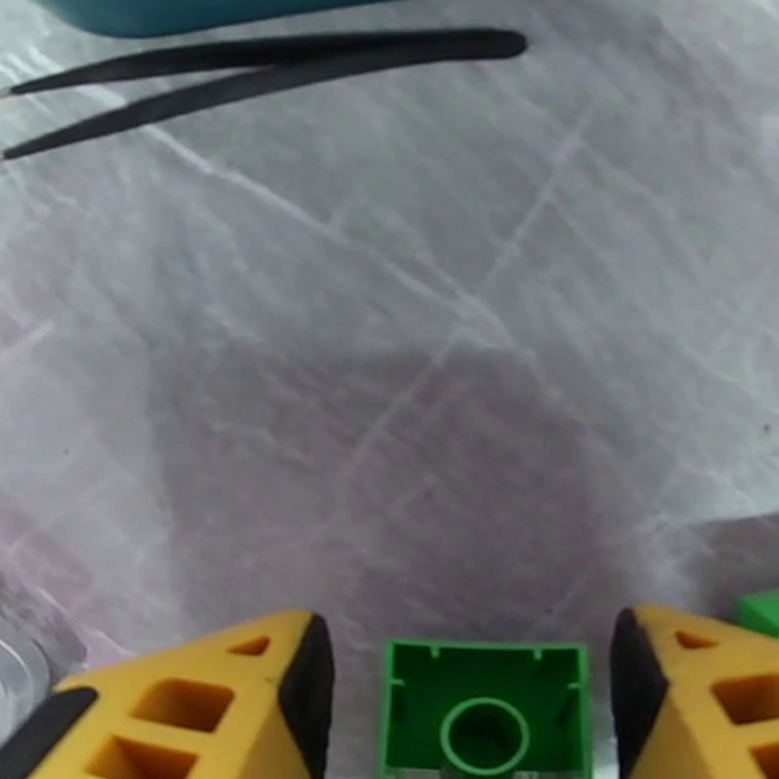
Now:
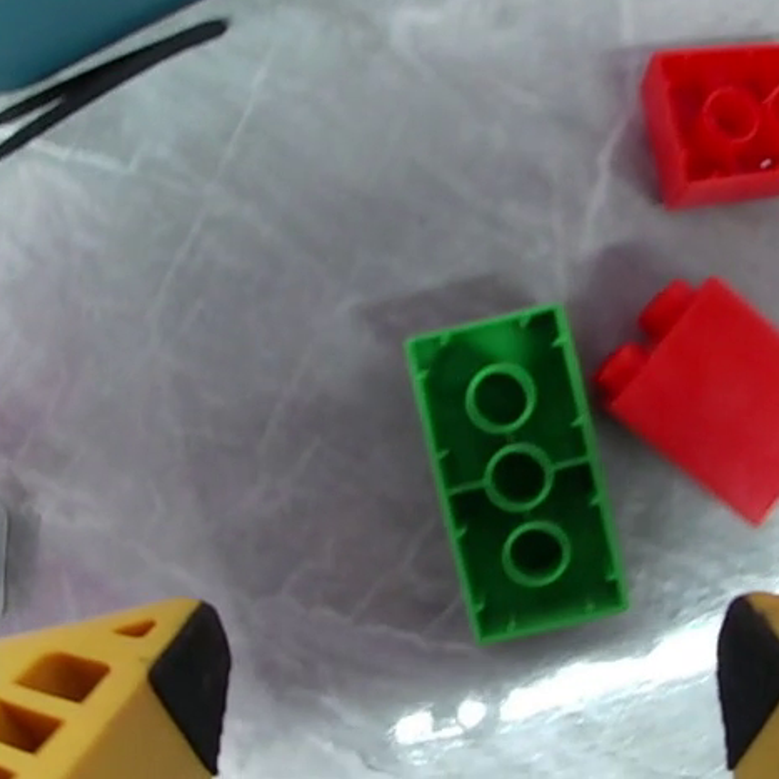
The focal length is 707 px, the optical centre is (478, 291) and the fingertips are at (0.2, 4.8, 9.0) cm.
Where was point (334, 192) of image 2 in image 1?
[661, 360]
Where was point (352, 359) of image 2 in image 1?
[643, 595]
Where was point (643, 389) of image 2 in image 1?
out of view
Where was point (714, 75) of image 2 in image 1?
out of view
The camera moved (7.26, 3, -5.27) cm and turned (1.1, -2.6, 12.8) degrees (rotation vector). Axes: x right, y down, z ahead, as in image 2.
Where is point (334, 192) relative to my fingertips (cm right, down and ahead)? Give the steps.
Match in image 1: (661, 360)
Lens distortion: small
Without the rotation = (661, 360) rotated by (-1.1, 2.6, -12.8) degrees = (708, 328)
Parallax in x = 708 - 334 = 374 px
Pixels from centre = 708 - 478 = 230 px
Depth = (focal length · move right - pixels from centre · move ahead) / parallax = (707 · 7.26 - 230 · (-5.27)) / 374 = (5132.82 - (-1212.1)) / 374 = 6344.92 / 374 = 17.0 cm
Right of the camera = (x - centre x) · depth / focal length = (334 - 478) · 17.0 / 707 = -3.5 cm
Down from the camera = (y - centre y) · depth / focal length = (192 - 291) · 17.0 / 707 = -2.4 cm
Offset = (right, down, depth) - fingertips = (-3.5, -2.4, 17.0) - (0.2, 4.8, 9.0) = (-3.7, -7.2, 8.0) cm
Would the fingertips close on that exact spot? no
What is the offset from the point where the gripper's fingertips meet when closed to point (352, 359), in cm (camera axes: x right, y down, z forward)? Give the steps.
Match in image 1: (643, 595)
Lens distortion: small
Without the rotation = (643, 595) rotated by (-1.1, 2.6, -12.8) degrees = (745, 567)
Parallax in x = 745 - 352 = 393 px
Pixels from centre = 745 - 478 = 267 px
Depth = (focal length · move right - pixels from centre · move ahead) / parallax = (707 · 7.26 - 267 · (-5.27)) / 393 = (5132.82 - (-1407.09)) / 393 = 6539.91 / 393 = 16.6 cm
Right of the camera = (x - centre x) · depth / focal length = (352 - 478) · 16.6 / 707 = -3.0 cm
Down from the camera = (y - centre y) · depth / focal length = (359 - 291) · 16.6 / 707 = 1.6 cm
Offset = (right, down, depth) - fingertips = (-3.0, 1.6, 16.6) - (0.2, 4.8, 9.0) = (-3.2, -3.2, 7.6) cm
Would the fingertips close on that exact spot? no
